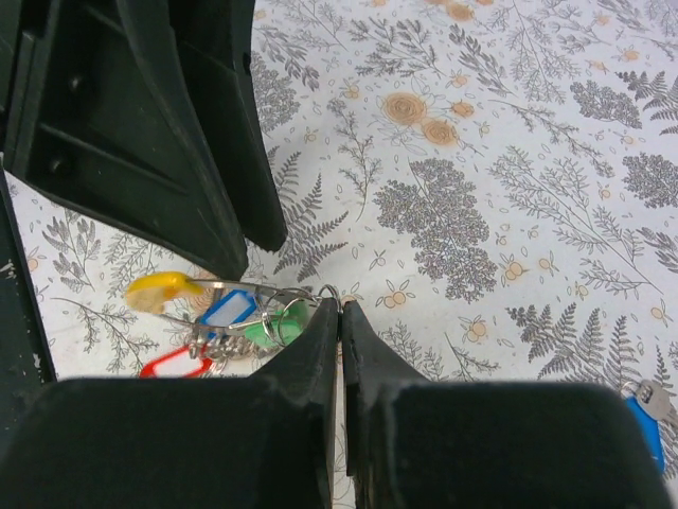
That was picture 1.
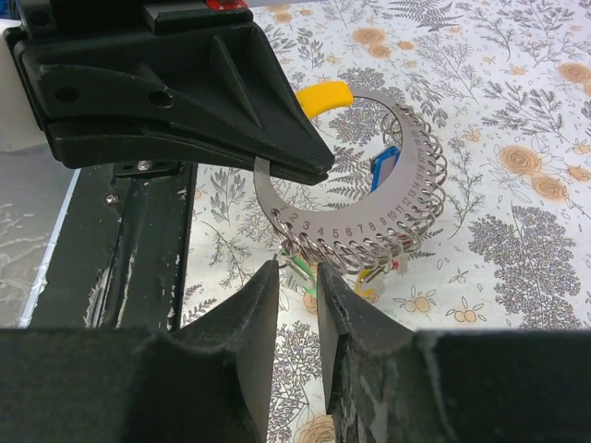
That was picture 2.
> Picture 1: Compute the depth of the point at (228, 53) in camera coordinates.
164 millimeters.
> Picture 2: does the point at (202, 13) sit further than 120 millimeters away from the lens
Yes.
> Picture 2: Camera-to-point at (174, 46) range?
154 millimeters.
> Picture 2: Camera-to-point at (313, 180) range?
176 millimeters.
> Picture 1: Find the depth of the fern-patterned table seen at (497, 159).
363 millimeters.
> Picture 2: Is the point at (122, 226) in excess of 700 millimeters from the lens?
No.
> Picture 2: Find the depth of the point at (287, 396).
257 millimeters.
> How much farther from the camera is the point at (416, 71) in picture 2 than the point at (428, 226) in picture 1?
127 millimeters.
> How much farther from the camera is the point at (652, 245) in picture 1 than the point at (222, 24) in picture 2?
167 millimeters.
